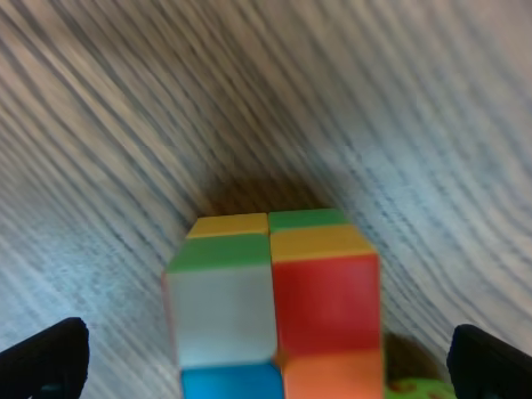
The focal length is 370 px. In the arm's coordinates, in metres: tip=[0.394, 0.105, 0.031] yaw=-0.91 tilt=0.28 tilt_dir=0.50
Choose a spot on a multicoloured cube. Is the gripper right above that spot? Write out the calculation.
Multicoloured cube: at (272, 275)
Where the gripper would land: (268, 337)
Gap right in the picture ≈ 0.000 m
Gap up in the picture ≈ 0.020 m
Picture right, in the arm's axes = (cos(yaw), sin(yaw)) = (cos(-0.91), sin(-0.91)) = (0.614, -0.790)
Picture up, in the arm's axes = (-sin(yaw), cos(yaw)) = (0.790, 0.614)
Move = gap right · picture right + gap up · picture up = 0.000 · (0.614, -0.790) + 0.020 · (0.790, 0.614) = (0.016, 0.012) m
New position = tip + move = (0.394, 0.105) + (0.016, 0.012) = (0.410, 0.117) m
Distance to move = √(0.016² + 0.012²) = 0.02000 m
Lined up (within 0.02 m)? 0.02000 ≥ 0.02, so no
